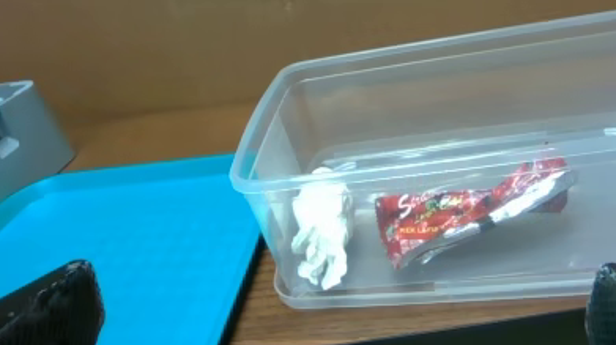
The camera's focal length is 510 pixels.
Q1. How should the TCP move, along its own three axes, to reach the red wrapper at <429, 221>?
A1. 1.9 in to the right, 4.5 in down, 6.7 in forward

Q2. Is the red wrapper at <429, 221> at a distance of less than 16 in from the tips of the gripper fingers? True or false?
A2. true

